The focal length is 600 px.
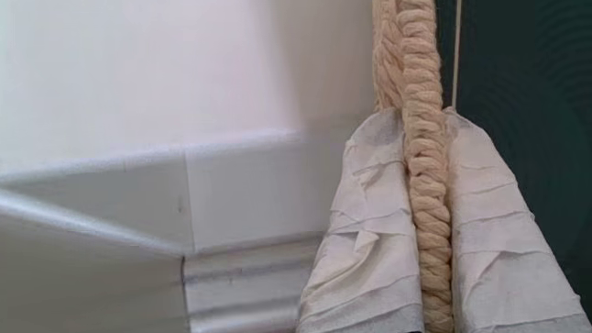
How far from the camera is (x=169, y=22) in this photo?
0.943ft

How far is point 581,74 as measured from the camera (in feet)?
0.61

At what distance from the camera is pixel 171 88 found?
286 mm

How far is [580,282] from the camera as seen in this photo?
188mm

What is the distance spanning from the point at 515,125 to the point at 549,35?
3.1 cm

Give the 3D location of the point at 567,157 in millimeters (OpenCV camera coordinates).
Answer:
(88, -3, 186)

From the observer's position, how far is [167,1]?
0.29 m

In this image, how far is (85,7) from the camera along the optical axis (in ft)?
0.97

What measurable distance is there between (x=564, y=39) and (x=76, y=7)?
224mm

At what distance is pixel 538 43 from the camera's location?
18.4cm

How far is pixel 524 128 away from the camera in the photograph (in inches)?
7.29

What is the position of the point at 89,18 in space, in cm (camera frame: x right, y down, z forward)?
(-9.8, -7.1, 29.6)

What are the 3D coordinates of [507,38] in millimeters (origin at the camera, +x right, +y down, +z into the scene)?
(67, -41, 183)

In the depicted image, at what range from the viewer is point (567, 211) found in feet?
0.61
